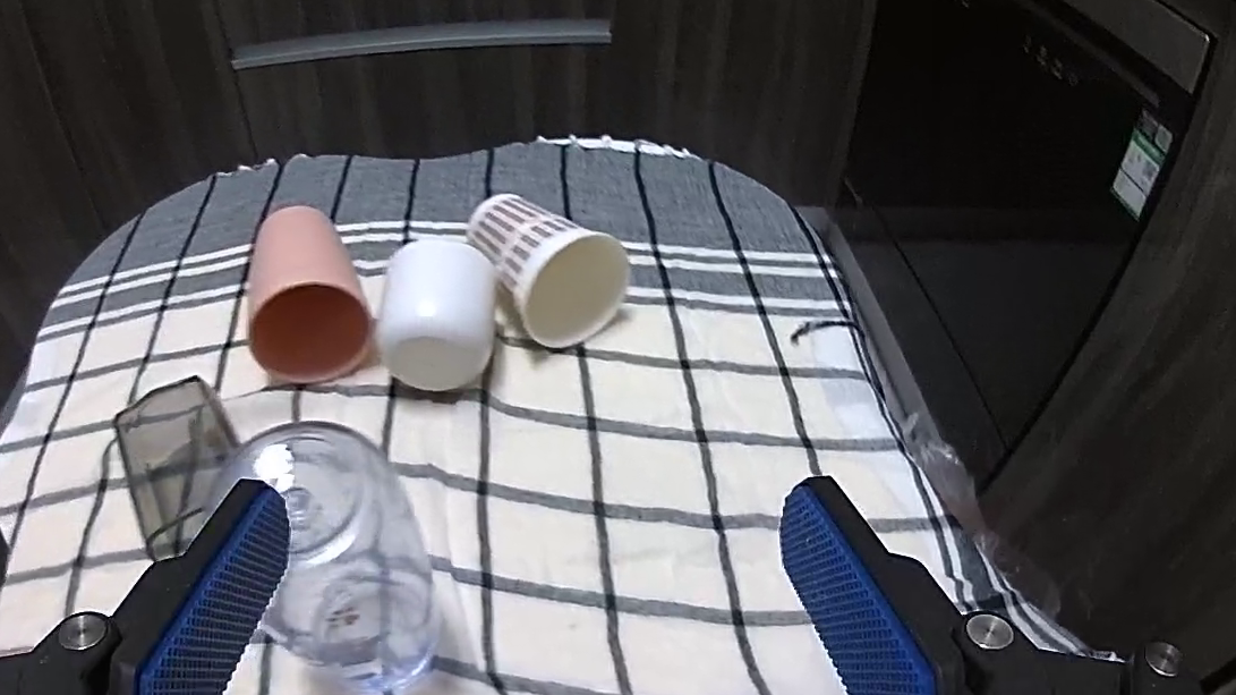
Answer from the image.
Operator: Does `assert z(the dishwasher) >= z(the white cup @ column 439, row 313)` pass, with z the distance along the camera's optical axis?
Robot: yes
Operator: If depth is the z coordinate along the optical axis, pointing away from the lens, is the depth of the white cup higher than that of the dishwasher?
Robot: no
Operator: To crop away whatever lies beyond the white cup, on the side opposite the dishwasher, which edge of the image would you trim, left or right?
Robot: left
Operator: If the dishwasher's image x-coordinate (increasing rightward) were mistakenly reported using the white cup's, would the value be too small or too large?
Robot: too small
